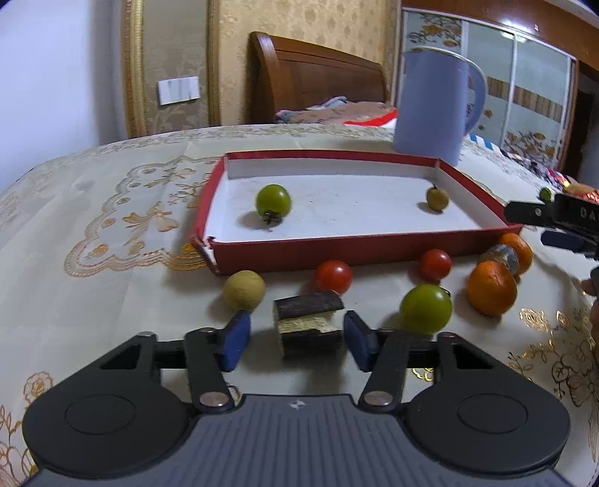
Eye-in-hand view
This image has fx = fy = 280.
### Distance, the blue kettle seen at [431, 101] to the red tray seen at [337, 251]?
422 millimeters

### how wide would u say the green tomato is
35 millimeters

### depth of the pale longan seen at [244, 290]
170 millimeters

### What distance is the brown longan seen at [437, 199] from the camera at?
296 millimeters

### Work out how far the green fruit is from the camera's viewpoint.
153 millimeters

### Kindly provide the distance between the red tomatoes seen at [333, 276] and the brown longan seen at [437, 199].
196 millimeters

